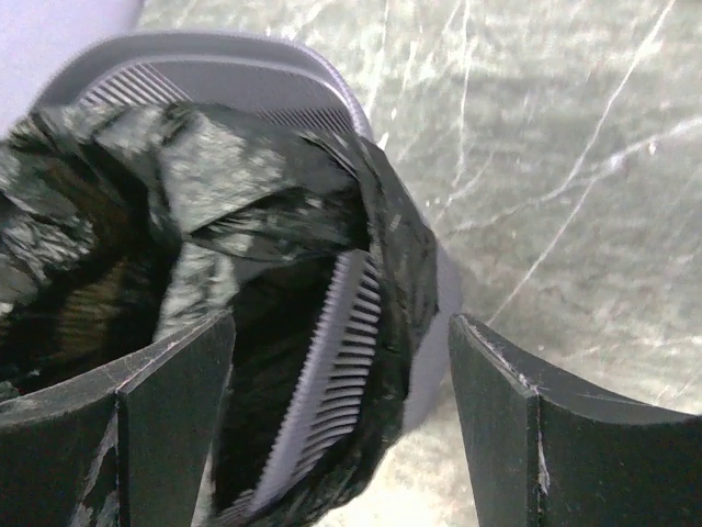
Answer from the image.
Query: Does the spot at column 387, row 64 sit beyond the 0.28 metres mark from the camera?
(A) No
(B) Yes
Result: (B)
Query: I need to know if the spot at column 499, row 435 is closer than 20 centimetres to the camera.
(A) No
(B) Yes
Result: (B)
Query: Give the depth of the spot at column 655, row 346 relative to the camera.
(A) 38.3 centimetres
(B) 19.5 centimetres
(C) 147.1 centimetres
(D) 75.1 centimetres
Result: (A)
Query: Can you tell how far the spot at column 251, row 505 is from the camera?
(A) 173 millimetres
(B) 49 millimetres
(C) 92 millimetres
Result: (A)
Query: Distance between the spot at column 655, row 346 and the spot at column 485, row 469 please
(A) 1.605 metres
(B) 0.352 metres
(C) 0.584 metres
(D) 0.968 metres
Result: (B)
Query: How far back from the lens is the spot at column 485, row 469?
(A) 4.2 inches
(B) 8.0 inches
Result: (A)
